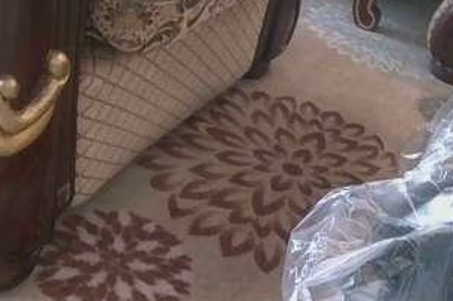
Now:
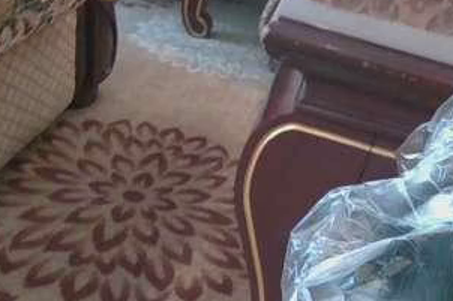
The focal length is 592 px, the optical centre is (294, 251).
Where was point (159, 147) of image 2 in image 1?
[319, 128]
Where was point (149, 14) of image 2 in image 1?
[321, 0]
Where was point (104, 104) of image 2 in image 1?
[273, 78]
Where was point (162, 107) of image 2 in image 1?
[325, 90]
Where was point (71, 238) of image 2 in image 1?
[233, 197]
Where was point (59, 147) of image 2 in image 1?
[229, 112]
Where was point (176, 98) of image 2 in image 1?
[339, 83]
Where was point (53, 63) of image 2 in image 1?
[243, 32]
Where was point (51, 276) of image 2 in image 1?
[213, 228]
